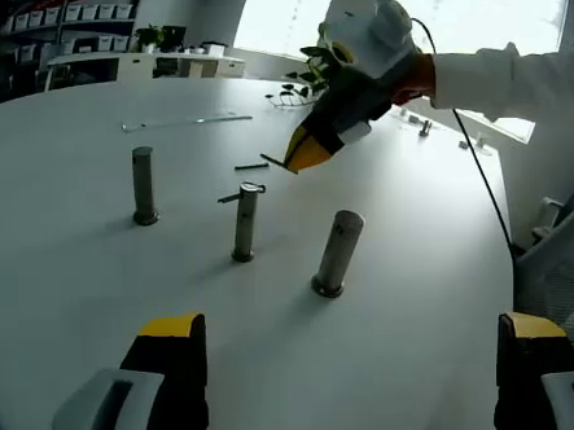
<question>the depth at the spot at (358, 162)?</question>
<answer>18.8 inches, roughly.</answer>
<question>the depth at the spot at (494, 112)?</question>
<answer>8.9 inches, roughly.</answer>
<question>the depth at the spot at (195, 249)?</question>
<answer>8.6 inches, roughly.</answer>
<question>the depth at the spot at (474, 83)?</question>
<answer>8.4 inches, roughly.</answer>
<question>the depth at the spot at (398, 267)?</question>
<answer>9.6 inches, roughly.</answer>
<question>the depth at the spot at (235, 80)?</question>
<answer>42.9 inches, roughly.</answer>
